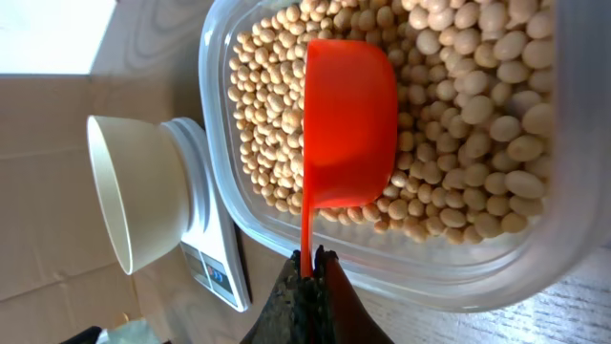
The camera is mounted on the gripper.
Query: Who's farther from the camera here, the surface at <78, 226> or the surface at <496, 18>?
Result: The surface at <78, 226>
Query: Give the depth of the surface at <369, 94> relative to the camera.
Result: Approximately 9.3 cm
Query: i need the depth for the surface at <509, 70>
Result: Approximately 7.5 cm
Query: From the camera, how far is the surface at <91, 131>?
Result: Approximately 33.5 cm
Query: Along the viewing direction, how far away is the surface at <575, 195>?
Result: Approximately 6.1 cm
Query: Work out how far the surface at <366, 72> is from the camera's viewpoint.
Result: Approximately 9.5 cm
